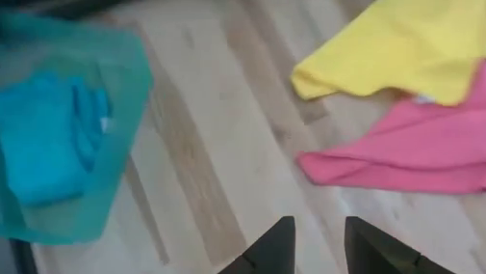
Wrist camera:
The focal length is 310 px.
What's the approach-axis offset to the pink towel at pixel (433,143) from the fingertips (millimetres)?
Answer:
~292 mm.
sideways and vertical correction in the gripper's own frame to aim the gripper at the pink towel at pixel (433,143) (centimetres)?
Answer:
Right by 17.3 cm and down by 4.8 cm.
